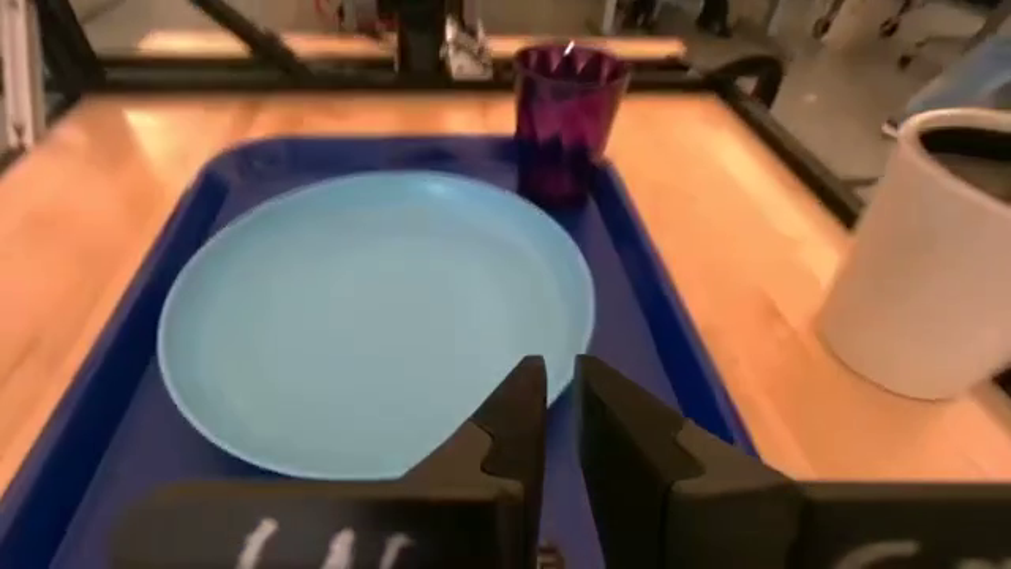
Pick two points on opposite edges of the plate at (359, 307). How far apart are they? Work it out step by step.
Actual span ≈ 24.4 cm
Opposite edges: (183, 413), (558, 226)
Span in pixels = sqrt((558 - 183)^2 + (413 - 226)^2) = 419 px
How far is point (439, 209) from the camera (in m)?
0.378
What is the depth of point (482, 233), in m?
0.371
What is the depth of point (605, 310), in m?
0.351
